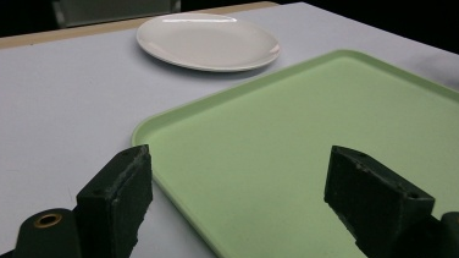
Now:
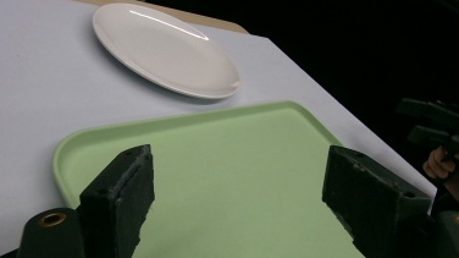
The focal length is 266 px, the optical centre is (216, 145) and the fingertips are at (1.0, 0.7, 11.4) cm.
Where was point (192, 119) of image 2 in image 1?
[239, 88]
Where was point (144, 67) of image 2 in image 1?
[187, 60]
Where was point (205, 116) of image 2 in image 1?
[251, 85]
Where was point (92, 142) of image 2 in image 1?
[158, 127]
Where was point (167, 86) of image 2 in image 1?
[211, 69]
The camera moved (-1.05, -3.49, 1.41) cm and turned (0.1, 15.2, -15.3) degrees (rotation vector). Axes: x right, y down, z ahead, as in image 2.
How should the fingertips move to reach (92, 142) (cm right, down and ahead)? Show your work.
Same point in image 1: (158, 127)
Lens distortion: small
Corrected for the turn = (158, 127) rotated by (-0.1, -15.2, 15.3) degrees = (86, 100)
Parallax in y = 100 − 142 = -42 px
Pixels from centre = 100 − 145 = -45 px
Depth = (focal length × move down − pixels from centre × move ahead) ÷ parallax = (266 × (-3.49) − (-45) × 1.41) ÷ (-42) = (-928.34 − (-63.45)) ÷ (-42) = -864.89 ÷ (-42) = 20.6 cm
Right of the camera = (x − centre x) × depth ÷ focal length = (92 − 216) × 20.6 ÷ 266 = -9.6 cm
Down from the camera = (y − centre y) × depth ÷ focal length = (142 − 145) × 20.6 ÷ 266 = -0.2 cm
Offset = (right, down, depth) − fingertips = (-9.6, -0.2, 20.6) − (1.0, 0.7, 11.4) = (-10.6, -0.9, 9.2) cm
Would closing now pinch that exact spot? no
